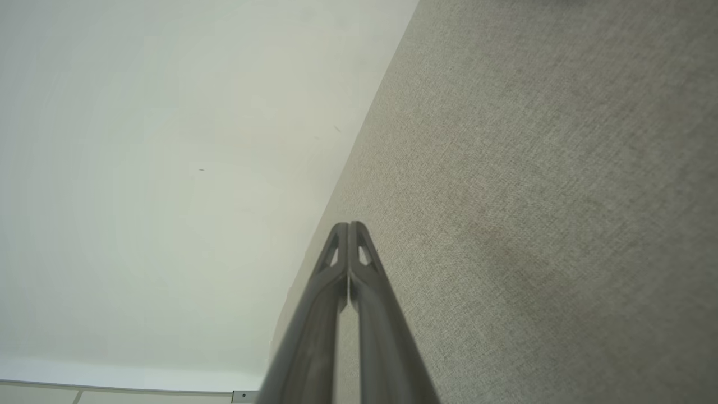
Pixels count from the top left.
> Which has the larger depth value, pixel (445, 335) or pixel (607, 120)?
pixel (445, 335)
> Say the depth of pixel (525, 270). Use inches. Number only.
5.7
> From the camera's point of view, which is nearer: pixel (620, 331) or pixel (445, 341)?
pixel (620, 331)
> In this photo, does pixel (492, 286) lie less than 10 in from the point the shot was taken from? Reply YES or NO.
YES
